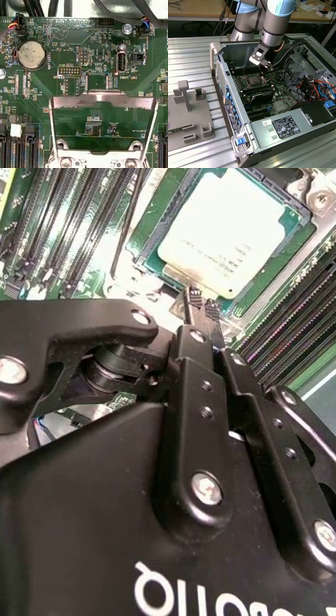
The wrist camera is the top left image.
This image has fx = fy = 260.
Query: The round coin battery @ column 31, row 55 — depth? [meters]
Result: 0.191m.
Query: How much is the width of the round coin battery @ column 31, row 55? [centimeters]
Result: About 2.0cm across.
